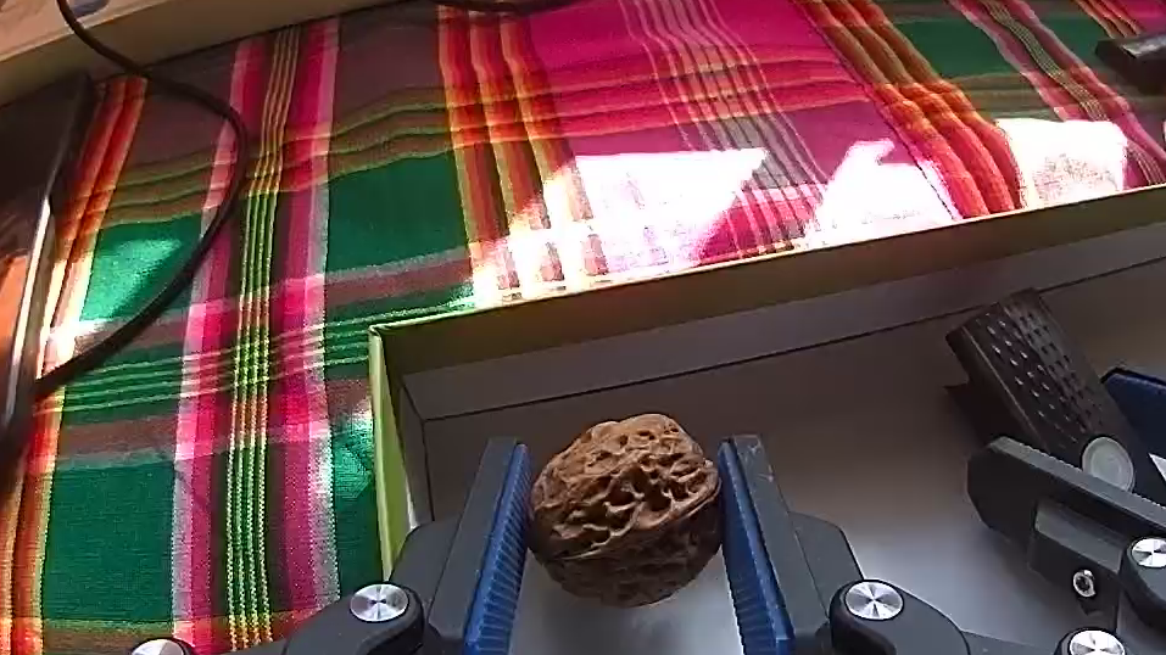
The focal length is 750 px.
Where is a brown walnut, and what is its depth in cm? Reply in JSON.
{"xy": [623, 508], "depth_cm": 10.4}
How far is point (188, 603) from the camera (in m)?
0.122
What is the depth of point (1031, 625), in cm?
12.0
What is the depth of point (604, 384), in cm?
14.9
